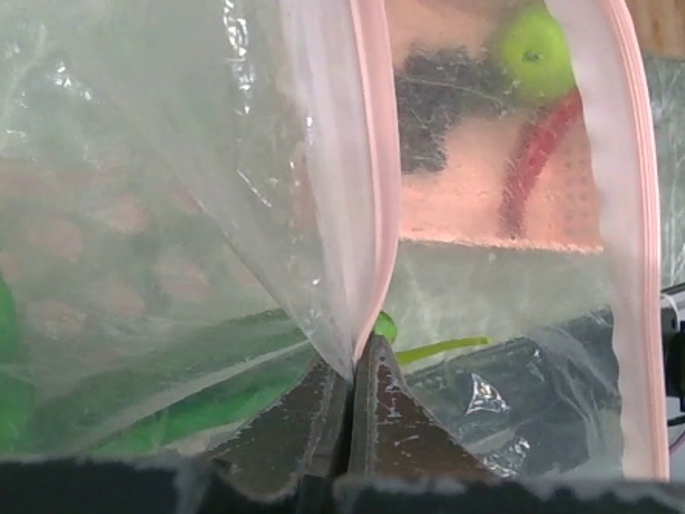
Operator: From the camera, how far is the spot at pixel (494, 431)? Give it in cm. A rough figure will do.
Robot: 53 cm.
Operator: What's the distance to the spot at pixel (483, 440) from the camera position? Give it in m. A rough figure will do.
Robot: 0.52 m.
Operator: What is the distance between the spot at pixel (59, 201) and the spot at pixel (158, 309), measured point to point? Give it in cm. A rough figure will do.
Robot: 7 cm.
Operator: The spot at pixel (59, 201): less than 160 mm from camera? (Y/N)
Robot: N.
